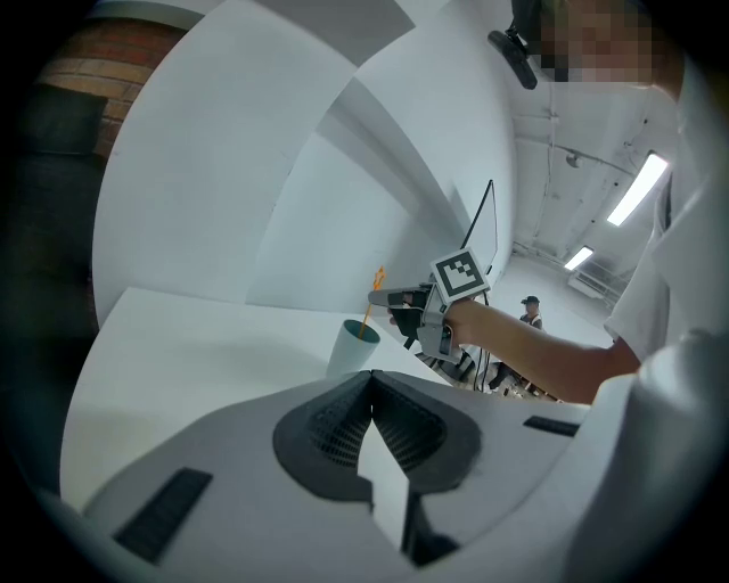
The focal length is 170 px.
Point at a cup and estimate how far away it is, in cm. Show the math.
Location: (350, 353)
Edges: (333, 344), (366, 360)
Span in the image = sqrt((366 - 333)**2 + (360 - 344)**2) = 37 px
Actual span ~ 6.6 cm
Depth = focal length * actual span / span in the image = 170 * 6.6 / 37 = 30.3 cm
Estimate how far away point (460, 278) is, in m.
0.213
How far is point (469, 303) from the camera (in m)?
0.228
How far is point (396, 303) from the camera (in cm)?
26.8
